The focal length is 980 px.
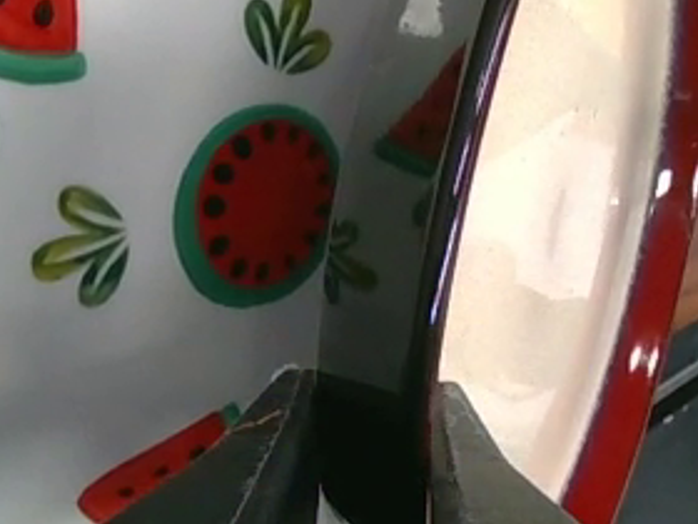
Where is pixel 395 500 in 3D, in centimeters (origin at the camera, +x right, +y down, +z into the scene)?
(0.6, 2.9, 12.0)

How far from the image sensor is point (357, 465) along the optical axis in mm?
125

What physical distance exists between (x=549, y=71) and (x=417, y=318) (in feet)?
0.34

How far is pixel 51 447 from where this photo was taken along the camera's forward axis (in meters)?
0.17

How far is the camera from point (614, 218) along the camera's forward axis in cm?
26.1

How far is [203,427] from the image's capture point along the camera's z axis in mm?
196

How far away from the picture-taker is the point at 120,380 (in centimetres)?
18.0

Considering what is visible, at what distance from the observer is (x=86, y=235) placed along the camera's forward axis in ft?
0.55

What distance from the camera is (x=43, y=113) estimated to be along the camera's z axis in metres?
0.16

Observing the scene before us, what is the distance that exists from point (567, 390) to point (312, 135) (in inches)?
4.04

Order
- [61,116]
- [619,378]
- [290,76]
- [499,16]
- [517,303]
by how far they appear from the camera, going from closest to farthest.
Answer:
[499,16] → [61,116] → [290,76] → [517,303] → [619,378]

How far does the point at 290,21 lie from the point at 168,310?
59mm

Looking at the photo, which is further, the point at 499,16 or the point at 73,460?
the point at 73,460

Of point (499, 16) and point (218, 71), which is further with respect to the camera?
point (218, 71)

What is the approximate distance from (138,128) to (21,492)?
2.56 inches

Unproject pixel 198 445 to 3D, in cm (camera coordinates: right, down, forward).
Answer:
(-2.9, 3.6, 19.6)

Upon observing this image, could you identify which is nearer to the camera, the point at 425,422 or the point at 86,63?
the point at 425,422

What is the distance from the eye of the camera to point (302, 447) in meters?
0.13

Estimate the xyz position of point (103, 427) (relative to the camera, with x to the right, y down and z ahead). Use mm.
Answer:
(-44, 30, 180)

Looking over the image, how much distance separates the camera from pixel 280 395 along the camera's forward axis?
0.432 ft

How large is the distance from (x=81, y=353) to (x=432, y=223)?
0.272 feet

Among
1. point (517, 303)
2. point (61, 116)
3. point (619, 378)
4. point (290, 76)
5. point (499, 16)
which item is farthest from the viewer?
point (619, 378)

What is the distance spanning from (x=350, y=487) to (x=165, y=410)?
71 mm
